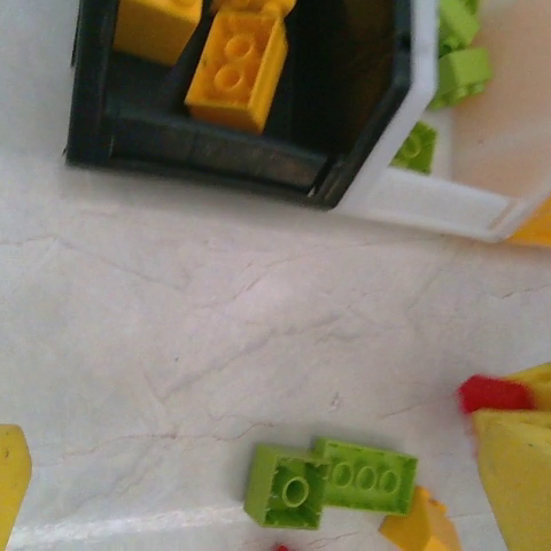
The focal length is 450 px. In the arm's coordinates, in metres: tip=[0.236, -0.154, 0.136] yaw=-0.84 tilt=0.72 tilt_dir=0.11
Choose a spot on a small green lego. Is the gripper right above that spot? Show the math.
Small green lego: at (372, 479)
Where the gripper would land: (127, 385)
Gap right in the picture ~ 0.126 m
Gap up in the picture ~ -0.055 m
Picture right, in the arm's axes = (cos(yaw), sin(yaw)) = (cos(-0.84), sin(-0.84)) = (0.667, -0.745)
Picture up, in the arm's axes = (-sin(yaw), cos(yaw)) = (0.745, 0.667)
Move = gap right * picture right + gap up * picture up = 0.126 * (0.667, -0.745) + (-0.055) * (0.745, 0.667) = (0.043, -0.131) m
New position = tip + move = (0.236, -0.154) + (0.043, -0.131) = (0.279, -0.285) m
Distance to move = sqrt(0.043**2 + (-0.131)**2) = 0.138 m
Lined up (within 0.02 m)? 0.138 >= 0.02, so no
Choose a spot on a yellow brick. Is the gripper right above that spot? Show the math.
Yellow brick: at (245, 54)
Where the gripper would land: (127, 385)
Gap right in the picture ~ 0.040 m
Gap up in the picture ~ 0.145 m
Picture right, in the arm's axes = (cos(yaw), sin(yaw)) = (cos(-0.84), sin(-0.84)) = (0.667, -0.745)
Picture up, in the arm's axes = (-sin(yaw), cos(yaw)) = (0.745, 0.667)
Move = gap right * picture right + gap up * picture up = 0.040 * (0.667, -0.745) + 0.145 * (0.745, 0.667) = (0.135, 0.067) m
New position = tip + move = (0.236, -0.154) + (0.135, 0.067) = (0.371, -0.087) m
Distance to move = sqrt(0.135**2 + 0.067**2) = 0.151 m
Lined up (within 0.02 m)? 0.151 >= 0.02, so no
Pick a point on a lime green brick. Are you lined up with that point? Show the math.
Lime green brick: at (464, 69)
Where the gripper would land: (127, 385)
Gap right in the picture ~ 0.173 m
Gap up in the picture ~ 0.169 m
Picture right, in the arm's axes = (cos(yaw), sin(yaw)) = (cos(-0.84), sin(-0.84)) = (0.667, -0.745)
Picture up, in the arm's axes = (-sin(yaw), cos(yaw)) = (0.745, 0.667)
Move = gap right * picture right + gap up * picture up = 0.173 * (0.667, -0.745) + 0.169 * (0.745, 0.667) = (0.241, -0.016) m
New position = tip + move = (0.236, -0.154) + (0.241, -0.016) = (0.477, -0.170) m
Distance to move = sqrt(0.241**2 + (-0.016)**2) = 0.242 m
Lined up (within 0.02 m)? 0.242 >= 0.02, so no
